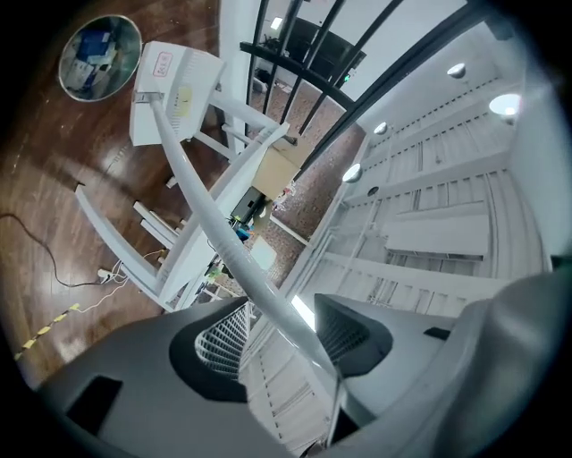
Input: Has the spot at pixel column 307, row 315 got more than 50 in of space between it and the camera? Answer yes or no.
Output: yes
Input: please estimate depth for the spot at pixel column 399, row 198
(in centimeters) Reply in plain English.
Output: The distance between the lens and the spot at pixel column 399, row 198 is 249.0 cm.
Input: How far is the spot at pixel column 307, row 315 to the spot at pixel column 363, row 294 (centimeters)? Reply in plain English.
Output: The real-world distance between the spot at pixel column 307, row 315 and the spot at pixel column 363, row 294 is approximately 103.2 cm.
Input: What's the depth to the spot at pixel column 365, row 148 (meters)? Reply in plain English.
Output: The camera sees the spot at pixel column 365, row 148 at a depth of 4.720 m.
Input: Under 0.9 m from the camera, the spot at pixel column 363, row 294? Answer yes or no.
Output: no
